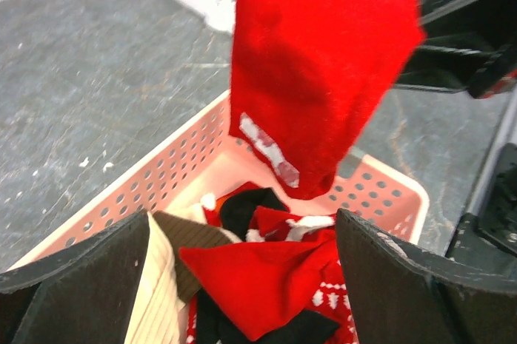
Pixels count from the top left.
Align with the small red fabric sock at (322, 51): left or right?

right

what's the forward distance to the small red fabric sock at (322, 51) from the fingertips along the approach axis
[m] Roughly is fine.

0.04 m

